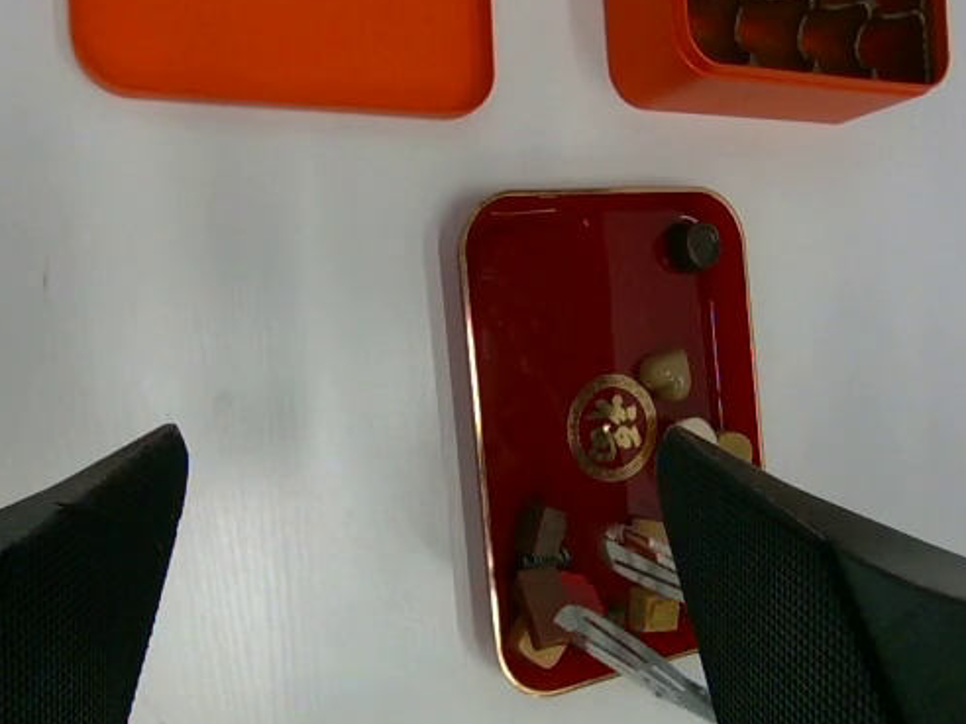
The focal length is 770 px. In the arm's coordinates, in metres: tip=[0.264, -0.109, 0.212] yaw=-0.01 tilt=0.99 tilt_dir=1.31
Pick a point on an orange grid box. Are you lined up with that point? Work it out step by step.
Orange grid box: pixel (770, 85)
Where the gripper would land if lowered vertically: (257, 425)
Gap right in the image ≈ 0.239 m
Gap up in the image ≈ 0.168 m
Image right, in the arm's axes = (cos(yaw), sin(yaw)) = (cos(-0.01), sin(-0.01)) = (1.000, -0.010)
Image up, in the arm's axes = (-sin(yaw), cos(yaw)) = (0.010, 1.000)
Move = gap right · image right + gap up · image up = 0.239 · (1.000, -0.010) + 0.168 · (0.010, 1.000) = (0.241, 0.166) m
Target = tip + move = (0.264, -0.109) + (0.241, 0.166) = (0.505, 0.057) m
Length of the move = √(0.241² + 0.166²) = 0.293 m
Lined up (within 0.02 m)? 0.293 ≥ 0.02, so no
